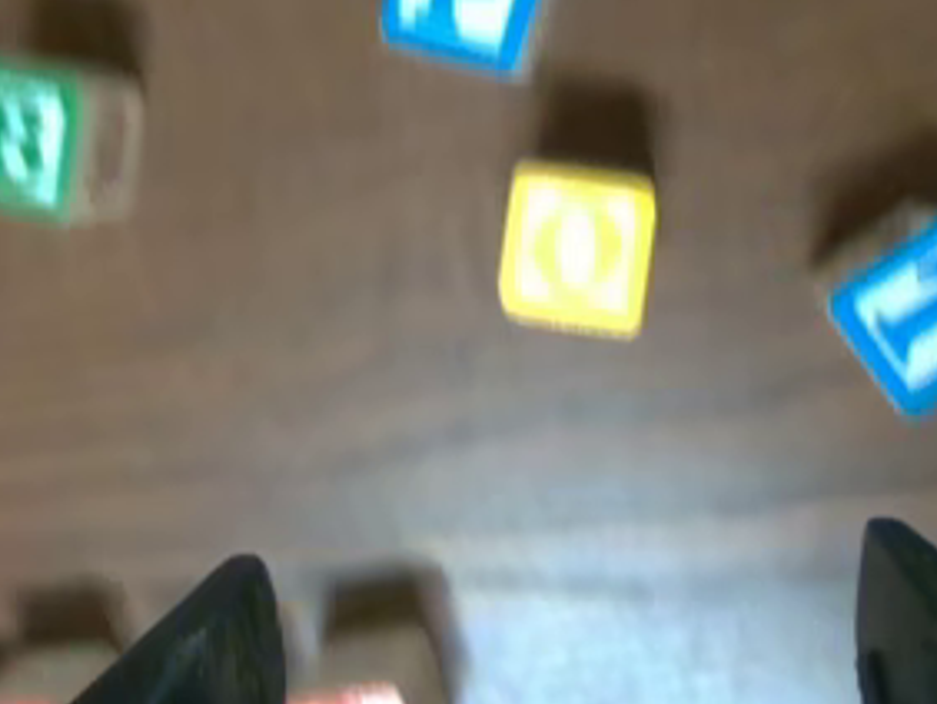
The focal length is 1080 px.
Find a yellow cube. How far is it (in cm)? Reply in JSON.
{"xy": [583, 220], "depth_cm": 22.4}
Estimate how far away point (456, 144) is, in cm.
25.6
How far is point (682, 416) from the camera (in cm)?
25.8
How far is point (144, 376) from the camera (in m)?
0.272
